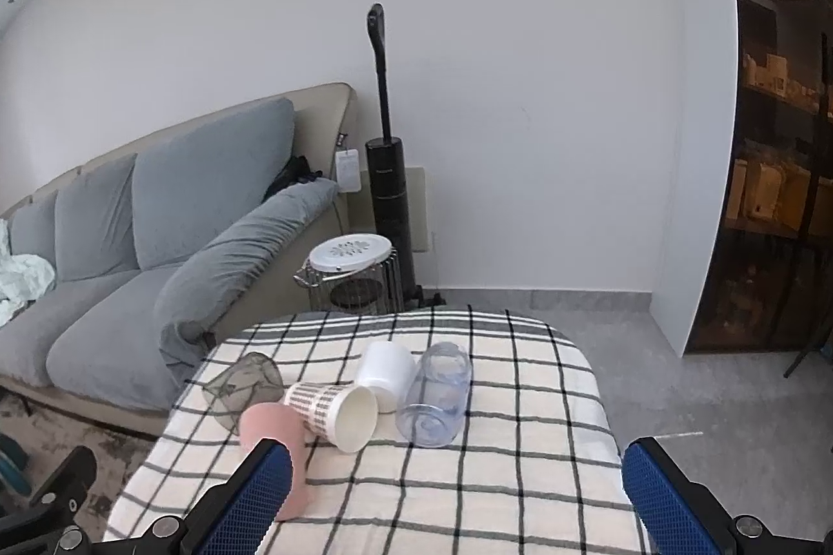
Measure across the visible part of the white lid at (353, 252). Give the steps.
Physical span ≈ 17.5 cm
Edges: (309, 261), (391, 245)
Apparent span = √((391 − 309)² + (261 − 245)²) = 84 px
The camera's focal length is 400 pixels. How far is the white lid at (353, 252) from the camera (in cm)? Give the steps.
Depth = focal length × physical span / apparent span = 400 × 17.5 / 84 = 83.3 cm
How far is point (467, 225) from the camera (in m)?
1.436
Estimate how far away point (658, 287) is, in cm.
146.3
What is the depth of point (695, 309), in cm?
119.9
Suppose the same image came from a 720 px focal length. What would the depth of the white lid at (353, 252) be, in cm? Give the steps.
Depth = focal length × physical span / apparent span = 720 × 17.5 / 84 = 150.0 cm
